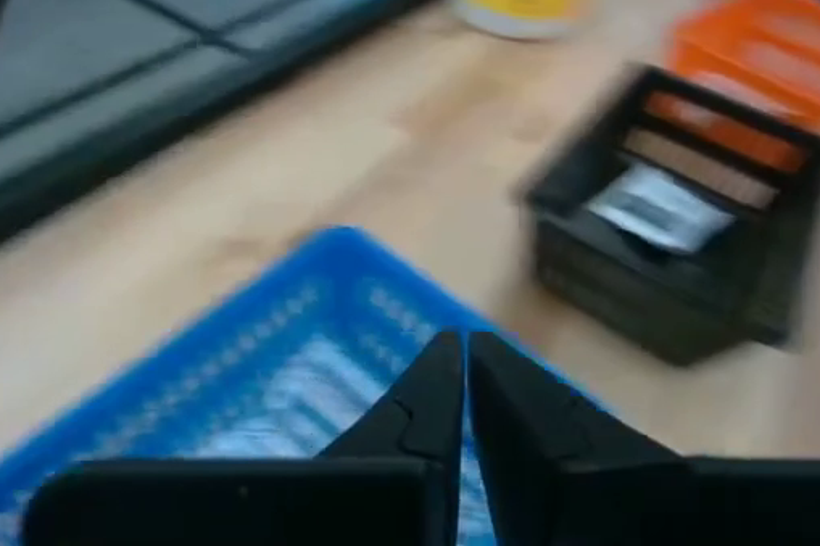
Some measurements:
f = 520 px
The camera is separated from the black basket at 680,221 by 0.282 metres.
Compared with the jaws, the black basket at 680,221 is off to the right.
